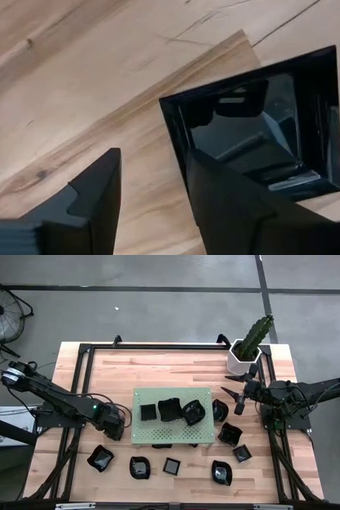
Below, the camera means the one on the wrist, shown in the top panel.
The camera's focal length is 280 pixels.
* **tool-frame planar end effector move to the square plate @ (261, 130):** 1.9 in right and 0.3 in up
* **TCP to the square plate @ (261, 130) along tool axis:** 0.7 in
